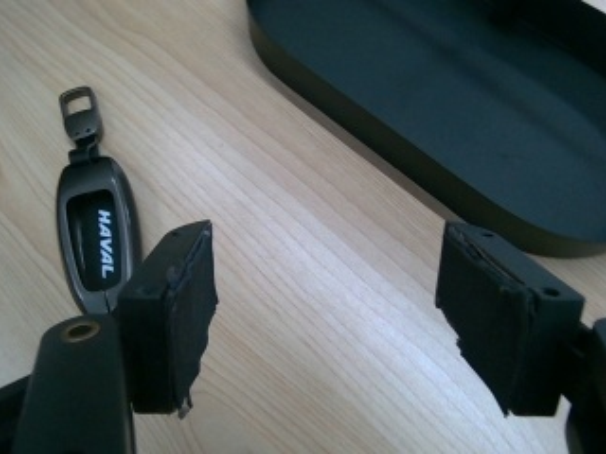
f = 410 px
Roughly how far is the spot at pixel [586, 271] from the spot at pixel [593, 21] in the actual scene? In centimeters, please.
16.0 centimeters
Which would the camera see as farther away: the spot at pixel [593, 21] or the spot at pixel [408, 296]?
The spot at pixel [593, 21]
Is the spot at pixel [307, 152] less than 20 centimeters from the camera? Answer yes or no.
No
